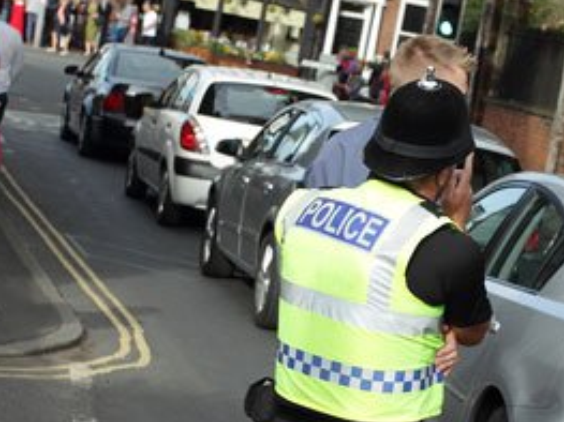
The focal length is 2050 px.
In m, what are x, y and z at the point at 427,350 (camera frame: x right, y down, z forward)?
(0.34, 0.33, 4.78)

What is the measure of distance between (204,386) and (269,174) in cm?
367

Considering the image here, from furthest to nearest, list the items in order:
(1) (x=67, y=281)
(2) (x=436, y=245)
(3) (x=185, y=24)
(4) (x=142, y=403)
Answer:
1. (3) (x=185, y=24)
2. (1) (x=67, y=281)
3. (4) (x=142, y=403)
4. (2) (x=436, y=245)

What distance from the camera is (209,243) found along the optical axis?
15.6 meters

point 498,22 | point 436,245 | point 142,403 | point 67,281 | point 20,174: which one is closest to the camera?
point 436,245

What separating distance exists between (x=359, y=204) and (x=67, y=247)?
11672mm

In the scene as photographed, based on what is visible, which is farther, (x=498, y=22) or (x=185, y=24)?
(x=185, y=24)

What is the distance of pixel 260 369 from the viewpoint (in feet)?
38.1

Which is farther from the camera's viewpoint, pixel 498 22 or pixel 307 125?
pixel 498 22

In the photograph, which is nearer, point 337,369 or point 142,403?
point 337,369

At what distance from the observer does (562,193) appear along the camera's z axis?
26.8 ft

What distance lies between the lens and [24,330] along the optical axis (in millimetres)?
11382

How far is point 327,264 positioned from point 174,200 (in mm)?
13898

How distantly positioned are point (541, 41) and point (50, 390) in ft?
78.2

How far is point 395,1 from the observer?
6182 centimetres

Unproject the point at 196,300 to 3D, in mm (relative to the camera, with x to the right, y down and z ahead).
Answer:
(-590, 621, 14206)

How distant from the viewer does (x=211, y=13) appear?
58279 millimetres

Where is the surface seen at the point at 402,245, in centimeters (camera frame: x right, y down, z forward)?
(27, 8, 464)

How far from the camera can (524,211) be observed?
8.44 m

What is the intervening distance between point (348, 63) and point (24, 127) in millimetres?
13763

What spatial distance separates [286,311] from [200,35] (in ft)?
160

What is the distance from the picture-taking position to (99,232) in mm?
17808

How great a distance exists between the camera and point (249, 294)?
593 inches
